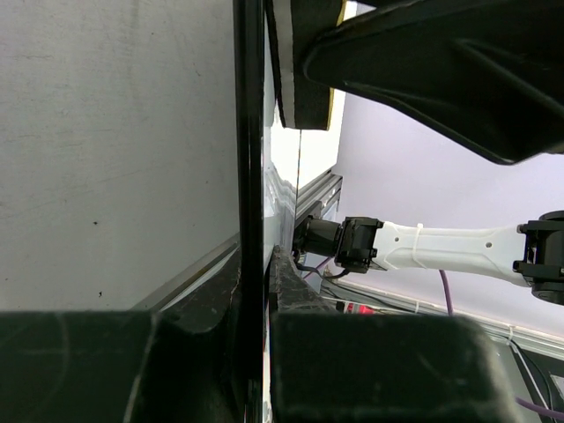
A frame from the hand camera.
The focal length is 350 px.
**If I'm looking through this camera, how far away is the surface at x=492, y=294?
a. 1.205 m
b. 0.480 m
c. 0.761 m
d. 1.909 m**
c

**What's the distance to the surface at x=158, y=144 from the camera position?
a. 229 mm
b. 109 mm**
a

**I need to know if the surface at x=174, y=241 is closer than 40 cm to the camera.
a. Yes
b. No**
a

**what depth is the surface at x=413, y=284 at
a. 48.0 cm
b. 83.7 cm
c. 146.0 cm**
b

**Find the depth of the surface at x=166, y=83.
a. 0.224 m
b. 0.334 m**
a

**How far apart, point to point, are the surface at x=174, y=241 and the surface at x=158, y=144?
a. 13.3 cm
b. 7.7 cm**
b

